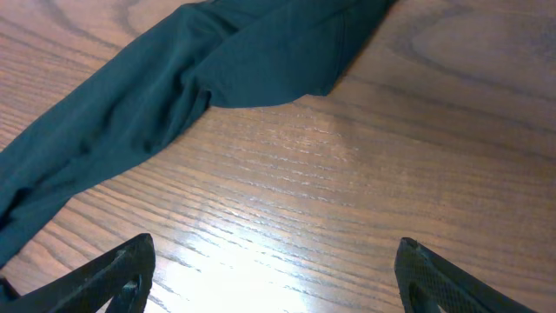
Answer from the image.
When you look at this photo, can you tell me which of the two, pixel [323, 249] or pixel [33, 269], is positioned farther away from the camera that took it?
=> pixel [33, 269]
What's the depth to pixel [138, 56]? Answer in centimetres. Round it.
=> 23
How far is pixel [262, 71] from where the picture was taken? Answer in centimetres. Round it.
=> 21
